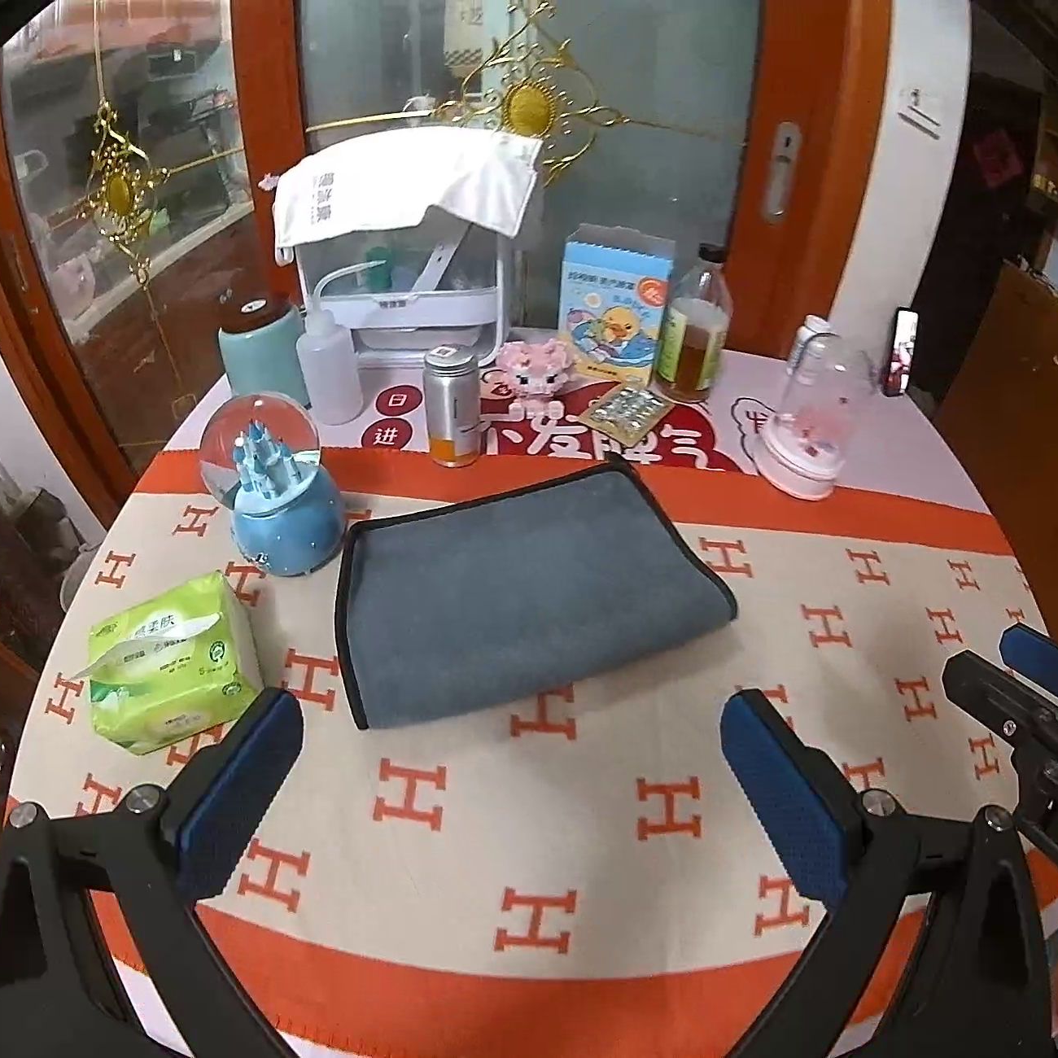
[request] Where along the depth axis is the bottle at [697, 321], counting from the camera? No need to be exact. Reply in plain English.
[reply] The picture puts the bottle at [697, 321] at a depth of 19 inches.
[request] Would you mind estimating how wide the can at [452, 402] is? No need to be exact. Reply in plain English.
[reply] Edge to edge, the can at [452, 402] spans 2 inches.
[request] need distance the blue snow globe at [258, 453] to the bottle at [697, 321]
No need to be exact. Reply in plain English.
[reply] The Euclidean distance from the blue snow globe at [258, 453] to the bottle at [697, 321] measures 18 inches.
[request] Judging from the image, how far is the green tissue pack at [172, 670] from the can at [452, 402]? No need to be exact. Reply in plain English.
[reply] Straight-line distance, the green tissue pack at [172, 670] to the can at [452, 402]: 13 inches.
